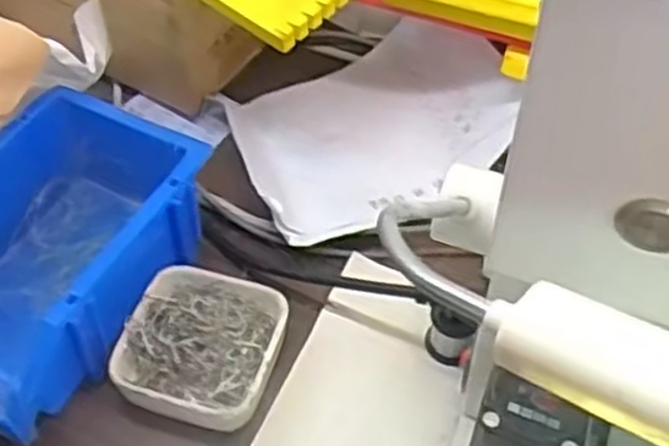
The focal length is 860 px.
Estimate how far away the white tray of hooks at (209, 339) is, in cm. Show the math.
Edge pixels: (124, 324), (271, 373)
Actual span ≈ 8.5 cm
Apparent span = sqrt((271 - 124)^2 + (373 - 324)^2) = 155 px
Distance from the camera = focal length * actual span / apparent span = 860 * 8.5 / 155 = 47.2 cm
